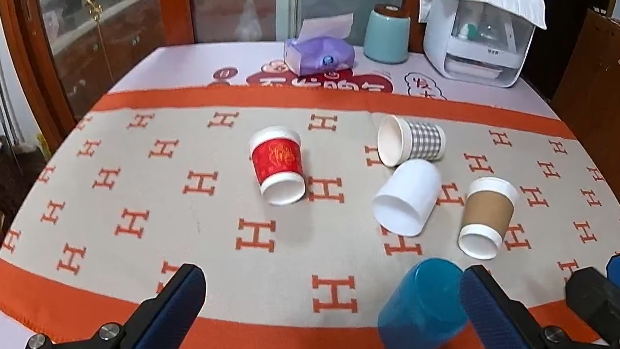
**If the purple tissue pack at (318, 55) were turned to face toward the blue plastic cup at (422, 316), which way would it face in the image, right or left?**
Right.

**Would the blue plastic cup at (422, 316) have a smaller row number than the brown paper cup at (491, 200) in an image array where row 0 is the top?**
No.

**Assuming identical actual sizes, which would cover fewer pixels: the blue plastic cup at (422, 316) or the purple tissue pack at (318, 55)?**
The purple tissue pack.

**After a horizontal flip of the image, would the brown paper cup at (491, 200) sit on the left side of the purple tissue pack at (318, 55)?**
Yes.

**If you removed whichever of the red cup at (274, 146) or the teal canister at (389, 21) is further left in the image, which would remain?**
The teal canister.

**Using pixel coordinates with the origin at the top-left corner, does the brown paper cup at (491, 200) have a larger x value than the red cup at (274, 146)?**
Yes.

